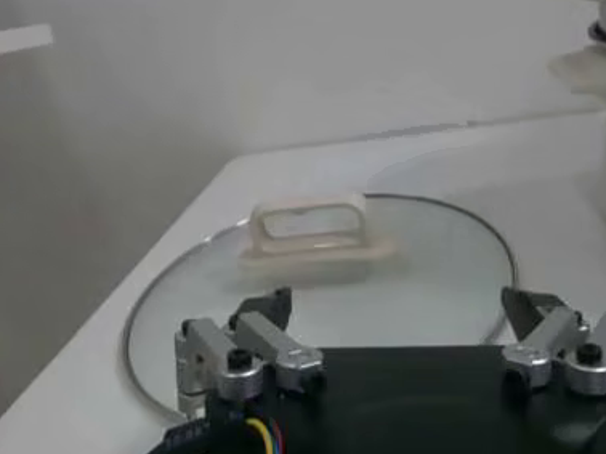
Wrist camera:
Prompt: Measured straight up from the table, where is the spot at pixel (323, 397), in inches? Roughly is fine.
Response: 5

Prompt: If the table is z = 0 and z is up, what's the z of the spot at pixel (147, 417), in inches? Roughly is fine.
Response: 0

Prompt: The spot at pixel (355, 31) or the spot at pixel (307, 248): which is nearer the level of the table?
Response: spot at pixel (307, 248)

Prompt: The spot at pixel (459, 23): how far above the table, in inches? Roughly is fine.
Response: 5

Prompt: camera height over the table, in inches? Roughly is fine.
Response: 8

